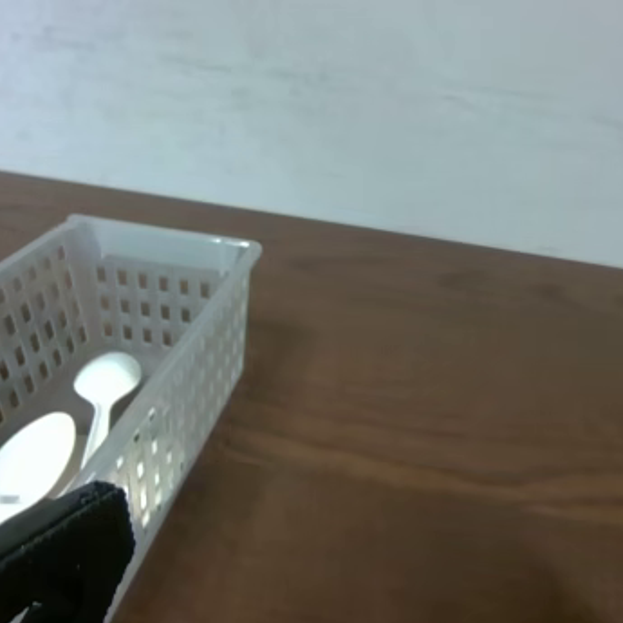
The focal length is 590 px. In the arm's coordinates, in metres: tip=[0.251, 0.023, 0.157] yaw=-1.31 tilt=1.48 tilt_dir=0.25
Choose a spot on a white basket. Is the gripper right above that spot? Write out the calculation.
White basket: at (118, 286)
Spot straight below the gripper: below the image
Error right in the image ≈ -0.174 m
Error up in the image ≈ 0.266 m
Image right, in the arm's axes = (cos(yaw), sin(yaw)) = (cos(-1.31), sin(-1.31)) = (0.258, -0.966)
Image up, in the arm's axes = (-sin(yaw), cos(yaw)) = (0.966, 0.258)
Move = error right × image right + error up × image up = -0.174 × (0.258, -0.966) + 0.266 × (0.966, 0.258) = (0.212, 0.237) m
Goal = tip + move = (0.251, 0.023) + (0.212, 0.237) = (0.463, 0.260) m
Distance to move = √(0.212² + 0.237²) = 0.318 m
Lined up (within 0.02 m)? 0.318 ≥ 0.02, so no
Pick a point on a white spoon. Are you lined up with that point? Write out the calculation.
White spoon: at (20, 475)
Spot straight below the gripper: below the image
Error right in the image ≈ -0.177 m
Error up in the image ≈ 0.143 m
Image right, in the arm's axes = (cos(yaw), sin(yaw)) = (cos(-1.31), sin(-1.31)) = (0.258, -0.966)
Image up, in the arm's axes = (-sin(yaw), cos(yaw)) = (0.966, 0.258)
Move = error right × image right + error up × image up = -0.177 × (0.258, -0.966) + 0.143 × (0.966, 0.258) = (0.092, 0.208) m
Goal = tip + move = (0.251, 0.023) + (0.092, 0.208) = (0.343, 0.231) m
Distance to move = √(0.092² + 0.208²) = 0.227 m
Lined up (within 0.02 m)? 0.227 ≥ 0.02, so no
